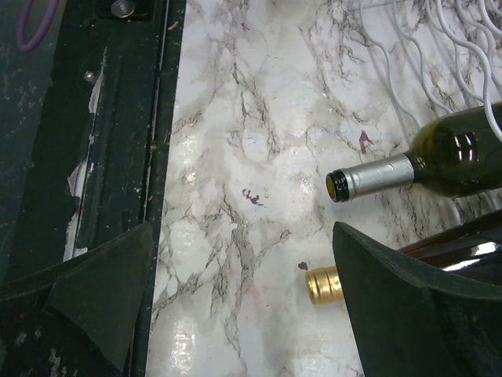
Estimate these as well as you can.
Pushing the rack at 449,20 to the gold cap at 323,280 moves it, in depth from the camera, closer
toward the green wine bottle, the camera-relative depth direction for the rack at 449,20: closer
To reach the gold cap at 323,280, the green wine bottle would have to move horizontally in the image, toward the left.
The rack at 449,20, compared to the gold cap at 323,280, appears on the right side in the image.
